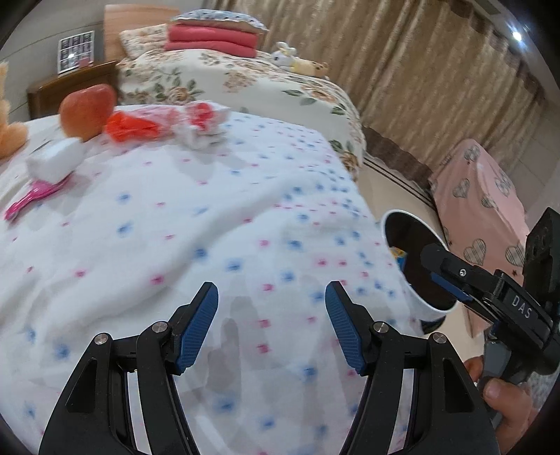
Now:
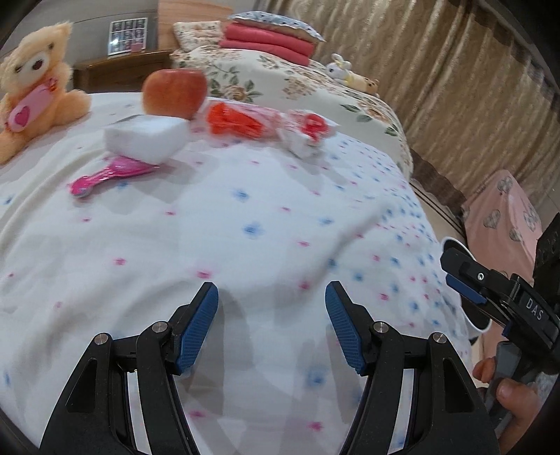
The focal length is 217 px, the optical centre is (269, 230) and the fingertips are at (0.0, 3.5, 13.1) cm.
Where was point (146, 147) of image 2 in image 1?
[49, 170]
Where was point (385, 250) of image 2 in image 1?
[281, 233]
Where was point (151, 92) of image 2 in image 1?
[64, 116]
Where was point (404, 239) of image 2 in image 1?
[311, 218]
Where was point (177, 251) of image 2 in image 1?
[66, 256]
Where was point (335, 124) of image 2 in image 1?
[225, 108]
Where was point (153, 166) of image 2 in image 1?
[57, 184]
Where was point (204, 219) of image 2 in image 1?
[88, 225]
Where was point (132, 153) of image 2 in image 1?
[43, 177]
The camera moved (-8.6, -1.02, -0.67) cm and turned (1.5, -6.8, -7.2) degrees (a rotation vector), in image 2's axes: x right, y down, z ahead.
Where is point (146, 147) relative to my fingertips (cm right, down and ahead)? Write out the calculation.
In image 1: (49, 170)
Lens distortion: too large to triangulate
Estimated depth ≈ 14.7 cm
Right of the camera ≈ -10.1 cm
Down from the camera ≈ -6.8 cm
From the fingertips = (right, down, depth) − fingertips = (-10.1, -6.8, 14.7) − (0.0, 3.5, 13.1) = (-10.1, -10.3, 1.6) cm
If I closed now, would that point be between the fingertips? no
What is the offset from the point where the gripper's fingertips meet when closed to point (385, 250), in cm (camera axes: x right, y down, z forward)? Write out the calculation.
In image 1: (281, 233)
Lens distortion: too large to triangulate
Estimated depth ≈ 19.8 cm
Right of the camera ≈ 11.9 cm
Down from the camera ≈ 2.1 cm
From the fingertips = (right, down, depth) − fingertips = (11.9, 2.1, 19.8) − (0.0, 3.5, 13.1) = (11.9, -1.4, 6.7) cm
If I closed now, would that point be between the fingertips? no
